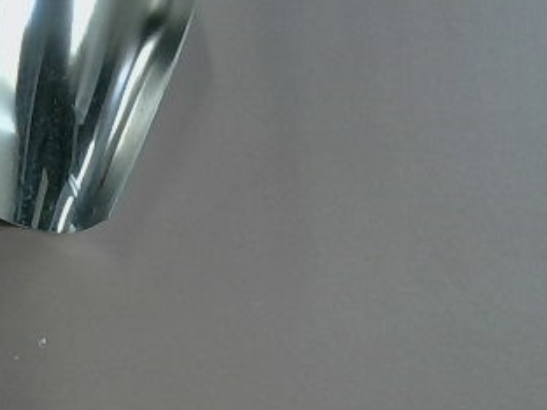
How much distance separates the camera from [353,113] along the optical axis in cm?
35.2

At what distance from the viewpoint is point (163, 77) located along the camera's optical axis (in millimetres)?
319

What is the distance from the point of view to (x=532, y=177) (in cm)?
35.9

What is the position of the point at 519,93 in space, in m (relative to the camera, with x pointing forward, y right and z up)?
(0.361, 0.102, 0.046)

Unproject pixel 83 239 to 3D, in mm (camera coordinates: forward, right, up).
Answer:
(335, -80, -14)

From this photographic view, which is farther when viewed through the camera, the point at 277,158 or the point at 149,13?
the point at 277,158

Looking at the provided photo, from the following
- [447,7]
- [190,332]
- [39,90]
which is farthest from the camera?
[447,7]

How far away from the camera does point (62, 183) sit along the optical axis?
32.0 cm

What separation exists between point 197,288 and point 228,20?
0.373 ft

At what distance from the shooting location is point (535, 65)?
36.3cm

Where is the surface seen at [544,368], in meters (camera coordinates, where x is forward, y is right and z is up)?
(0.353, 0.113, -0.069)

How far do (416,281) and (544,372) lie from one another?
6.6 cm

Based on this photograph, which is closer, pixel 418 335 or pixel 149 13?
pixel 149 13

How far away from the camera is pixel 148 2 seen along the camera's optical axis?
1.050 feet

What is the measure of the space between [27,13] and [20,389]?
15.4 centimetres

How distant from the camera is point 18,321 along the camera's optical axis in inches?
12.95

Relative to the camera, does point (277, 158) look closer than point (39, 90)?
No

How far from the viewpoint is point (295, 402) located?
34.0 centimetres

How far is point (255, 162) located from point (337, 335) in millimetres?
81

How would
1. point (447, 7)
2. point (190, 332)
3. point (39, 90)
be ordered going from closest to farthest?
point (39, 90), point (190, 332), point (447, 7)

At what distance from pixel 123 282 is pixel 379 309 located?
10.8cm

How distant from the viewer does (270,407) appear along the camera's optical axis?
13.34 inches

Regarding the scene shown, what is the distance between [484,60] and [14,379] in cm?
23.9
